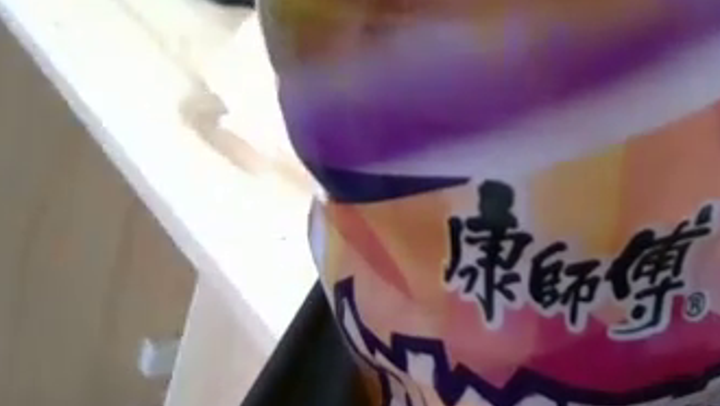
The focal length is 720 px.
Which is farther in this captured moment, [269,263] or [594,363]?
[269,263]

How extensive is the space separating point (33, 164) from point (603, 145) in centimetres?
124.1

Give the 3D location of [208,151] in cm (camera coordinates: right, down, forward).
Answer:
(-10.9, -3.6, 56.5)

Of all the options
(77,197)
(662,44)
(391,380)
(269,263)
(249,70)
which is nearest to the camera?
(662,44)

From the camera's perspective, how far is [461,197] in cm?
6.3

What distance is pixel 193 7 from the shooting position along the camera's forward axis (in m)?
0.902

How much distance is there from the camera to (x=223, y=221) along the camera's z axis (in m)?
0.480

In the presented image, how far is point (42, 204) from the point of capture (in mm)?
1230

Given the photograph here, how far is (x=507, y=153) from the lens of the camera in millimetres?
60

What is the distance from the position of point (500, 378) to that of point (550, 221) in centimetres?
1.9

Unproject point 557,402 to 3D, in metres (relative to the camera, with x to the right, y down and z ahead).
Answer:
(0.020, 0.021, 0.071)

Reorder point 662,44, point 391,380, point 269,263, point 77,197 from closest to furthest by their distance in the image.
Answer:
point 662,44
point 391,380
point 269,263
point 77,197

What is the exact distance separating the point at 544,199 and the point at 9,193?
4.130 ft

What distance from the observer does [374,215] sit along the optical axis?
6.9 cm

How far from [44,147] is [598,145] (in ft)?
4.039

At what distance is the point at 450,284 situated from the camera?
6.8cm

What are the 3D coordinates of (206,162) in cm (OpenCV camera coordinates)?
(-10.7, -2.7, 54.6)

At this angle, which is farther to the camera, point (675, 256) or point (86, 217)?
point (86, 217)

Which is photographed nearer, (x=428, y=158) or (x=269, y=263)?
(x=428, y=158)

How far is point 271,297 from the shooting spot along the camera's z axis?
420mm

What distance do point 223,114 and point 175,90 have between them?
5.4 centimetres

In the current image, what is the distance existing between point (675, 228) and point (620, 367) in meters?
0.017

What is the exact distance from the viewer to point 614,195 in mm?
59
